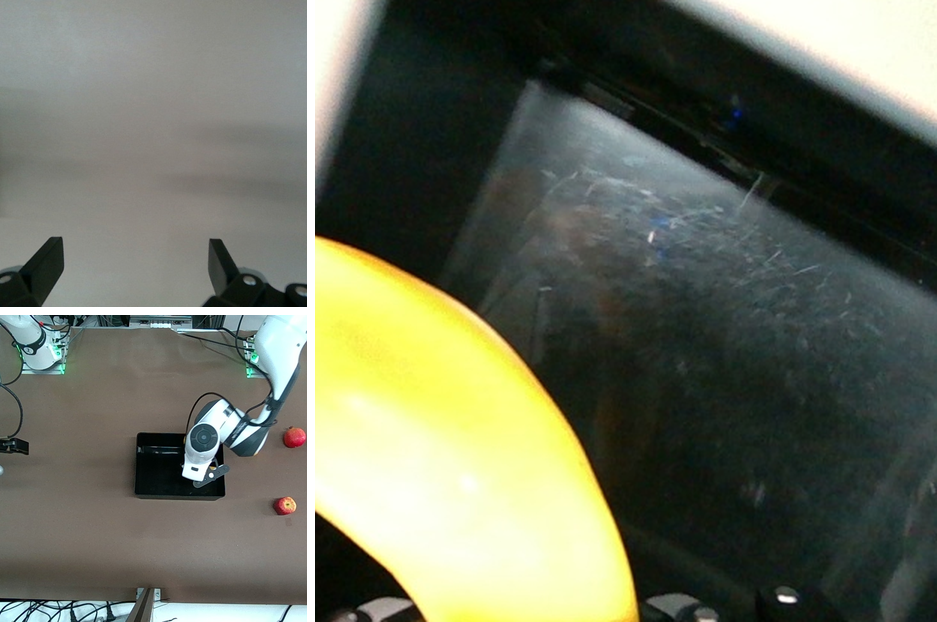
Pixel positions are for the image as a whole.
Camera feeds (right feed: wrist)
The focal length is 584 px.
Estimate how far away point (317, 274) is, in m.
0.09
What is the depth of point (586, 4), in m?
0.13
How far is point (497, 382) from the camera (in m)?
0.10
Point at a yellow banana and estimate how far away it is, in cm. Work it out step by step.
Position in the image: (440, 442)
Opposite edges: (323, 515), (487, 325)
Apparent span = sqrt((487 - 323)^2 + (515 - 325)^2) = 251 px
Real span ≈ 4.1 cm
Depth = focal length * real span / apparent span = 584 * 4.1 / 251 = 9.5 cm
